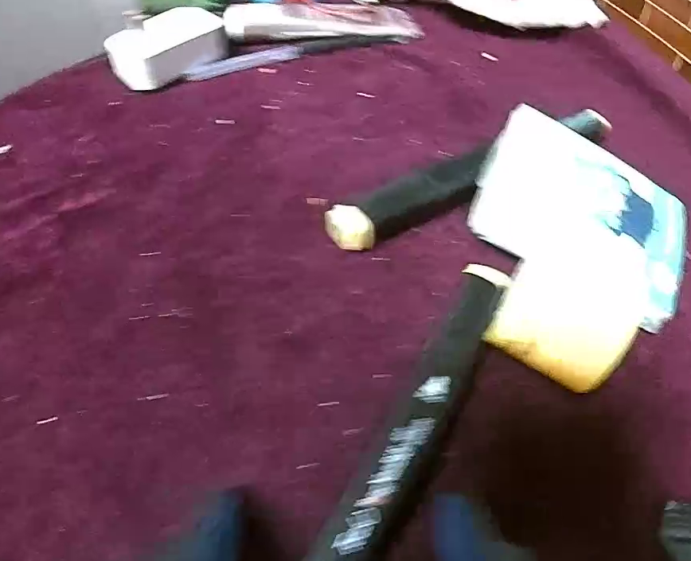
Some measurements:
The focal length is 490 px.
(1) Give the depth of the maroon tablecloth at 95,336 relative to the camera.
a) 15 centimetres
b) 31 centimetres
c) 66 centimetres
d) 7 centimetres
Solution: a
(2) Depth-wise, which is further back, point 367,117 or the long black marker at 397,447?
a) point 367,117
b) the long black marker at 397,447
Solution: a
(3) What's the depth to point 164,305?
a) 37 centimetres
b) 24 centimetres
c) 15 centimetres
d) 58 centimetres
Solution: c
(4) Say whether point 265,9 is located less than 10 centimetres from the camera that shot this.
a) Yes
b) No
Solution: b
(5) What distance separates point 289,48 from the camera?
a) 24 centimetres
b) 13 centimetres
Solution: a
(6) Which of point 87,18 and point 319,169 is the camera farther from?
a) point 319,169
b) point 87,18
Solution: b
